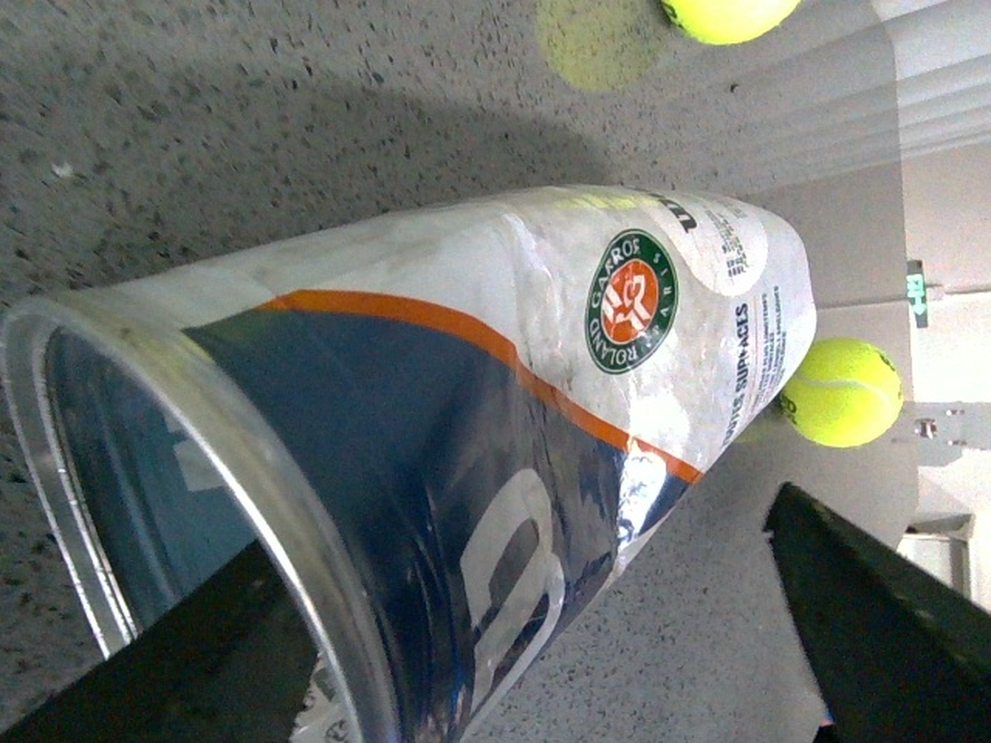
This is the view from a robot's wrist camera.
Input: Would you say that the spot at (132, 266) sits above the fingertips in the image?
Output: yes
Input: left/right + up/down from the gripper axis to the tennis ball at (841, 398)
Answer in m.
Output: right by 0.192 m, down by 0.117 m
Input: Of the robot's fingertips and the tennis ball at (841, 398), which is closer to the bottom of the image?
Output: the robot's fingertips
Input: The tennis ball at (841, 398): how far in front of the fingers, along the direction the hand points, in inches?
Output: 8.9 in
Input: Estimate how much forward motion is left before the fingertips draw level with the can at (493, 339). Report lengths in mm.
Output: 7 mm
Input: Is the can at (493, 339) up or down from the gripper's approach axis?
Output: up
